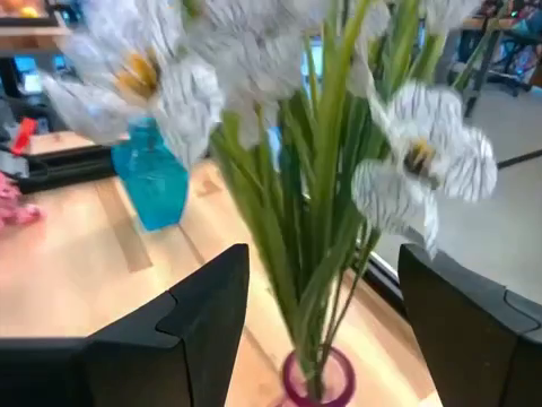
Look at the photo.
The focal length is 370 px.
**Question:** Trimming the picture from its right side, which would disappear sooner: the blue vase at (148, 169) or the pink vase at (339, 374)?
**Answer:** the pink vase

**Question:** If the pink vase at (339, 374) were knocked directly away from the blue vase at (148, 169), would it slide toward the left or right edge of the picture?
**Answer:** right

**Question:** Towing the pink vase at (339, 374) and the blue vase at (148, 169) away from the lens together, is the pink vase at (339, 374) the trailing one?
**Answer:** yes

